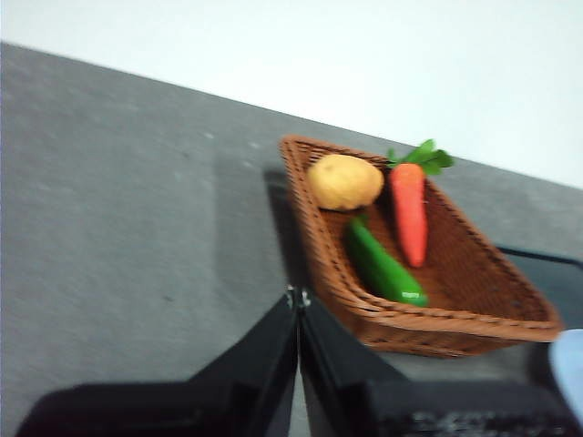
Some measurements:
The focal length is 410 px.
Prompt: depth from camera for the basket at <463, 275>
(Unit: meters) Number only.
Response: 0.393

Prompt: So how far away from us is the point at <56, 72> in this picture, in meters? Number only.
Response: 0.575

Prompt: How much distance separates the camera from the point at <529, 381>, in meters? Number only.
Response: 0.344

Prompt: Camera distance of the point at <194, 216>, in meters? Number only.
Response: 0.385

Prompt: is the point at <330, 123> behind the point at <258, 316> depth-wise
True or false?
Response: True.

Prompt: The point at <250, 414> and the point at <455, 145>: which of them is farther from the lens?
Response: point at <455, 145>

Prompt: What's the straight distance from the basket at <463, 275> over to the point at <250, 414>, in meters? Number only.
Response: 0.366

